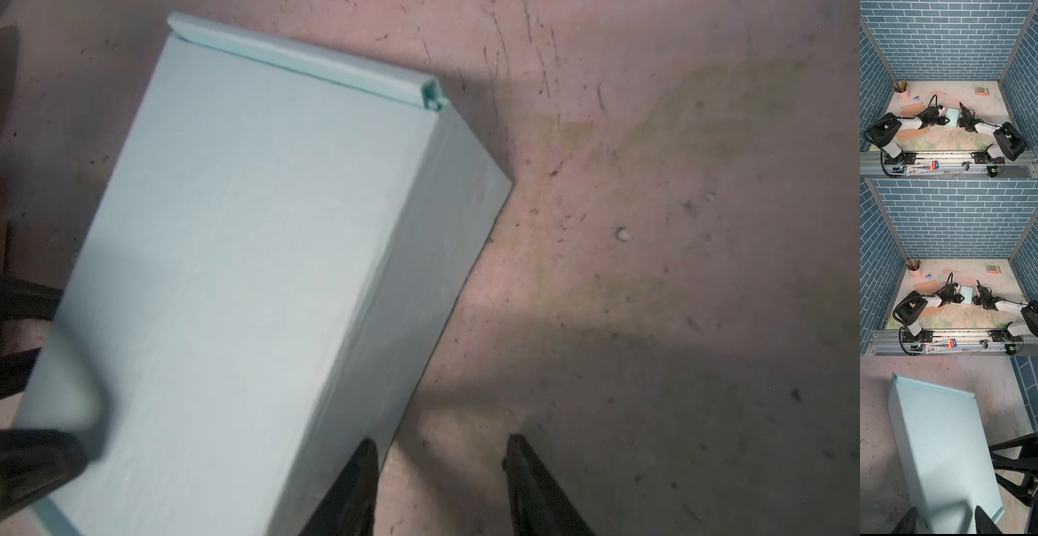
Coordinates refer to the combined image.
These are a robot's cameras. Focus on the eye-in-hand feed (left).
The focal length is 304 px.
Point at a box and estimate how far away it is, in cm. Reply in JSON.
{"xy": [242, 259], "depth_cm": 8.7}
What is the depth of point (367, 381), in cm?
8.6
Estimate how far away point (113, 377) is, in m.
0.093
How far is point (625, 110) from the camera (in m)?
0.101
